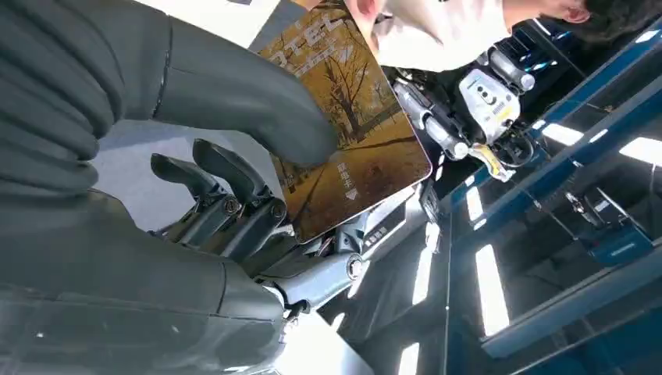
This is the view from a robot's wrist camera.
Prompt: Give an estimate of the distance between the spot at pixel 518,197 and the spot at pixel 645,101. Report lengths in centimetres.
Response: 139 centimetres

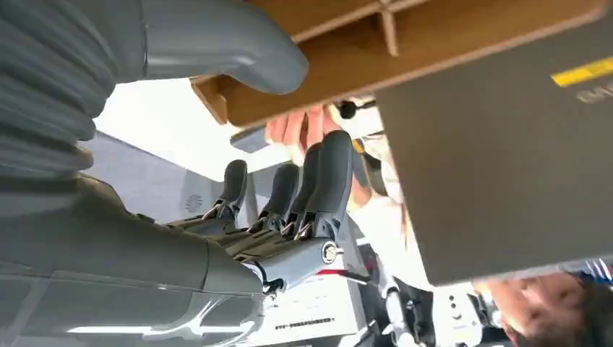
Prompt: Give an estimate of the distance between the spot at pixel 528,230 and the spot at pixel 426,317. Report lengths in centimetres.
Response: 178 centimetres

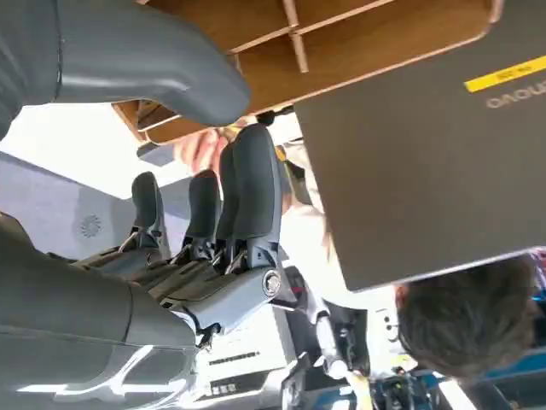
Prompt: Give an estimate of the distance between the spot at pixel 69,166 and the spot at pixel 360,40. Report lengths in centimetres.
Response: 42 centimetres

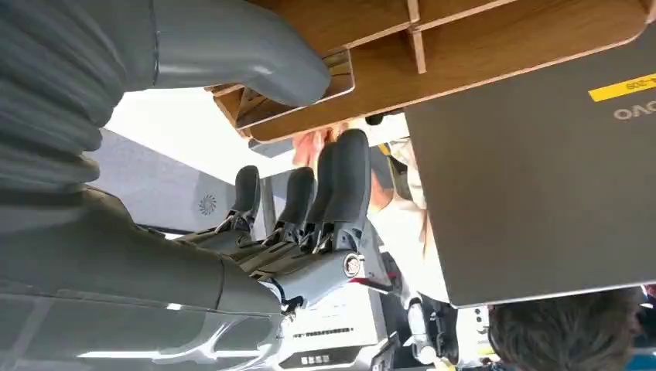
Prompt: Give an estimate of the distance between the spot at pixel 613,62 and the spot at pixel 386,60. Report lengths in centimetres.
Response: 22 centimetres

